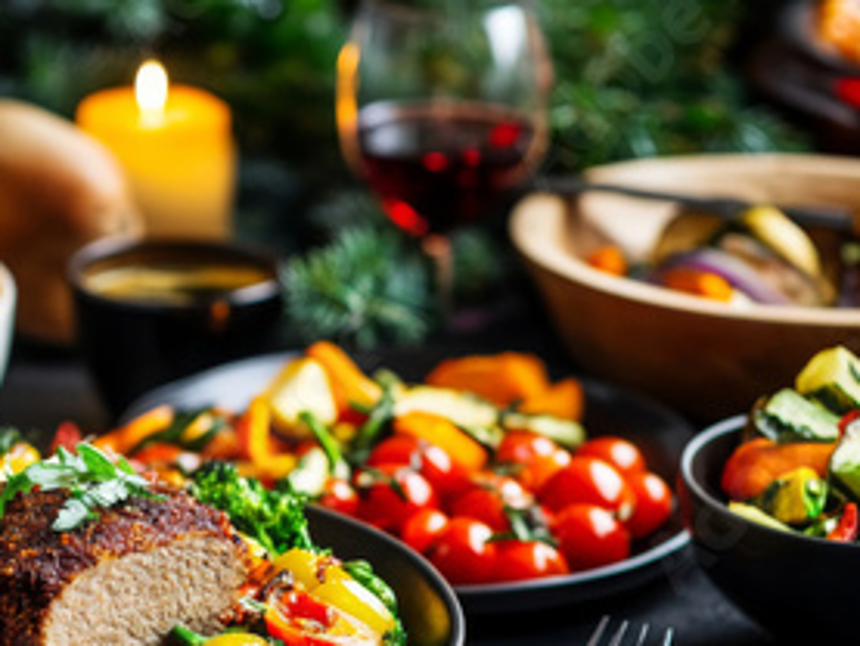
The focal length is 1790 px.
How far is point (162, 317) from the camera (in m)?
2.89
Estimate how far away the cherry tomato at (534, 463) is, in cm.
250.2
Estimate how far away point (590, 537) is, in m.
2.34
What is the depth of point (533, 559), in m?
2.26
